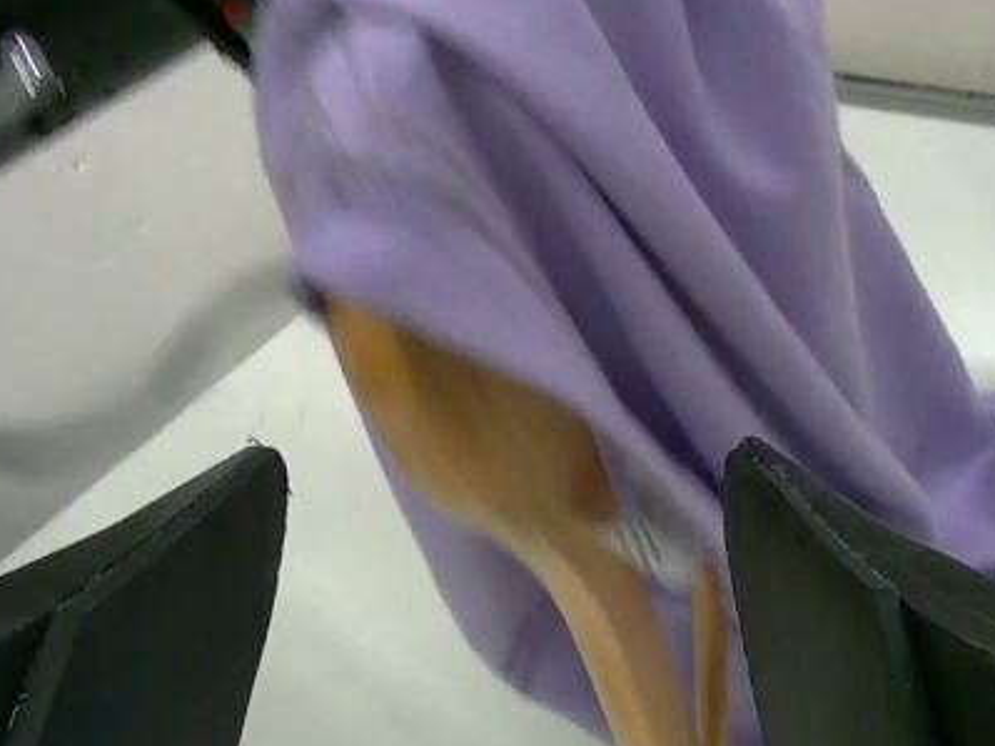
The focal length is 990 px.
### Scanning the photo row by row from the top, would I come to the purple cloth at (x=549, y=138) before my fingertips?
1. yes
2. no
1.

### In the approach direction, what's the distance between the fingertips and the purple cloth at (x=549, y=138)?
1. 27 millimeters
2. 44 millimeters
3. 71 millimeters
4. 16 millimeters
2.

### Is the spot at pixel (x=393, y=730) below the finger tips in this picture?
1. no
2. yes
2.

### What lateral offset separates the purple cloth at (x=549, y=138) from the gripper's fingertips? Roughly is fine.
8 millimeters to the right.

